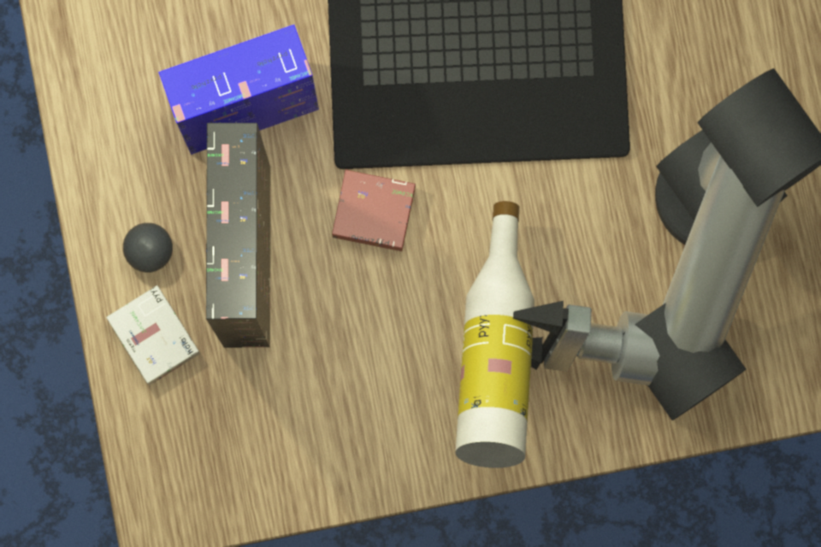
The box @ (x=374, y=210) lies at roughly 11 feet from the camera.
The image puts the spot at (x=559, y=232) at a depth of 11 feet.
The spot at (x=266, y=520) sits 11 feet from the camera.
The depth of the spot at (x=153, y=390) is 11 feet.
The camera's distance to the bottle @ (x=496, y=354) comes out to 11 feet.
